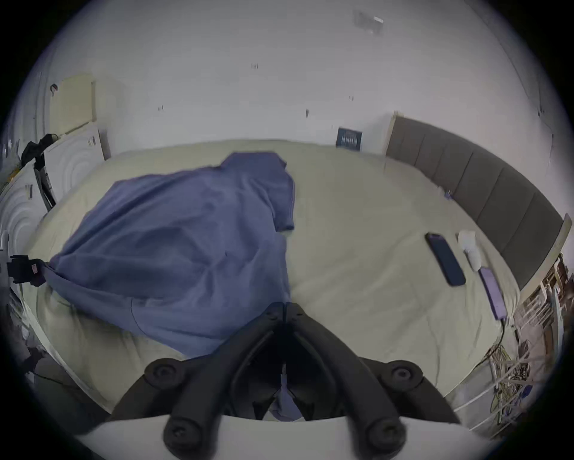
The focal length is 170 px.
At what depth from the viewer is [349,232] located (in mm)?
307

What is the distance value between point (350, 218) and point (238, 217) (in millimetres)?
227

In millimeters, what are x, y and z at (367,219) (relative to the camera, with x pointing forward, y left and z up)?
(345, -176, 23)

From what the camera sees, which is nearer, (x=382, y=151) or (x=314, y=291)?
(x=314, y=291)

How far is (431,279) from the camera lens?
0.232m

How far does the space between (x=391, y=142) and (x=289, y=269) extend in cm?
114.1

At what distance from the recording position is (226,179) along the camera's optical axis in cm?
36.6

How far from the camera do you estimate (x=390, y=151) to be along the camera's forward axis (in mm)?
909

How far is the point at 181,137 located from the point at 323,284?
121.5 centimetres

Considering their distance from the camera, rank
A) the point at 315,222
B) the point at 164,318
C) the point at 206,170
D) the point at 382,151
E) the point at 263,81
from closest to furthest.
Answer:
1. the point at 164,318
2. the point at 315,222
3. the point at 206,170
4. the point at 263,81
5. the point at 382,151

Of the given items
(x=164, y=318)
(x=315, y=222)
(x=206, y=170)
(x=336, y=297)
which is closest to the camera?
(x=164, y=318)

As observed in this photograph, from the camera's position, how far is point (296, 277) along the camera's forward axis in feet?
0.742

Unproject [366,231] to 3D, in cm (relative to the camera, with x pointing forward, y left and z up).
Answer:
(31.5, -15.7, -0.2)

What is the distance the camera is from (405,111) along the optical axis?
832 mm

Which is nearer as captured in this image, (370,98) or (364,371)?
(364,371)

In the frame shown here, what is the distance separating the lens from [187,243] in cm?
22.9

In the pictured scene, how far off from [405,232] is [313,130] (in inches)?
35.59

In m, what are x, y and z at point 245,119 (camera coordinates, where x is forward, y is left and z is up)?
(0.875, 0.253, 0.675)

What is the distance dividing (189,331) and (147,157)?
3.108 ft

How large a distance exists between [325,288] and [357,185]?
0.376 meters

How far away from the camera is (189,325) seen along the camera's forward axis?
0.144 m

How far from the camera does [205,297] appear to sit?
0.172 m

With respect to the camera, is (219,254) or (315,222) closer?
(219,254)
